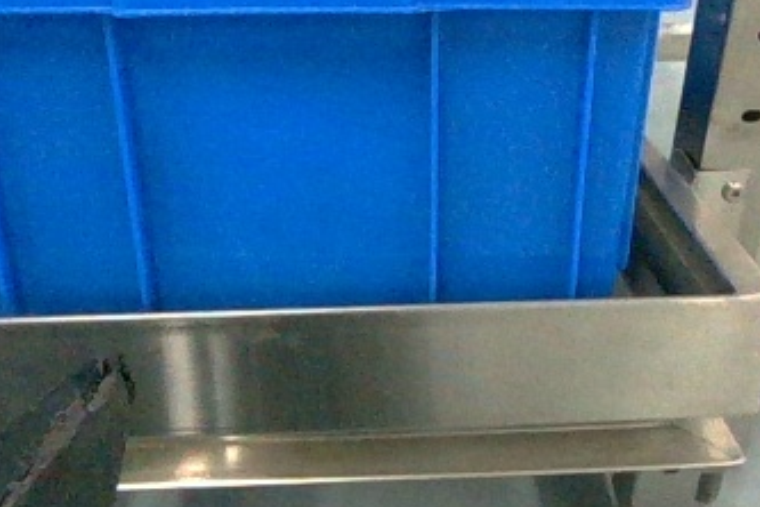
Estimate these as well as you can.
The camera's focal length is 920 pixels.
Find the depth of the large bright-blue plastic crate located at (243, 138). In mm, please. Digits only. 397
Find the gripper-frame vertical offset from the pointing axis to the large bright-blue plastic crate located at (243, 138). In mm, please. 116 down
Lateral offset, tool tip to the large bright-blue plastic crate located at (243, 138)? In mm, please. 85 to the left
